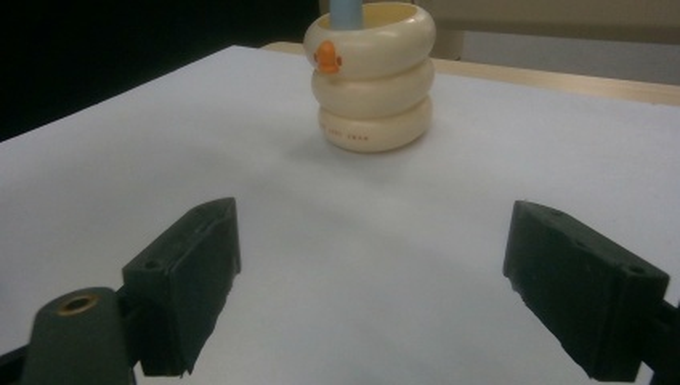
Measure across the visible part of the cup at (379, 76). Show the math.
True size ≈ 9.5 cm
Endpoints: (313, 74), (432, 79)
Size in pixels = √((432 − 313)² + (79 − 74)²) = 119 px
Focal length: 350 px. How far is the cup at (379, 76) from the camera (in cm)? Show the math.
Distance from the camera = focal length × true size / size in pixels = 350 × 9.5 / 119 = 27.9 cm
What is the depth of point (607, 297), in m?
0.067
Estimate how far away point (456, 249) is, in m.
0.212
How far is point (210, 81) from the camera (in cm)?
47.2
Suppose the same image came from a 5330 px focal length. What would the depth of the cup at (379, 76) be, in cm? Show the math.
Distance from the camera = focal length × true size / size in pixels = 5330 × 9.5 / 119 = 425.5 cm
